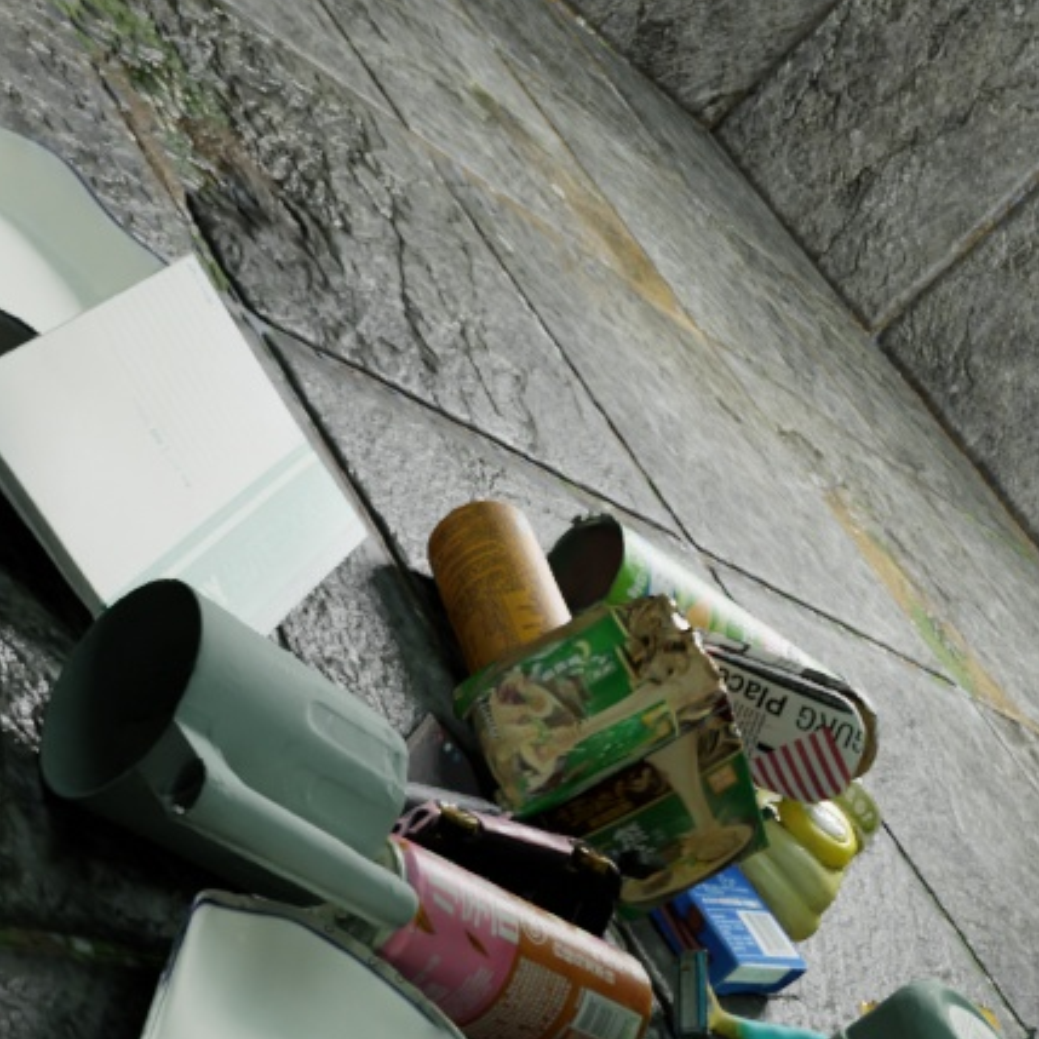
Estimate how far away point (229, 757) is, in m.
0.72
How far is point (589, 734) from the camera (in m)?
0.98
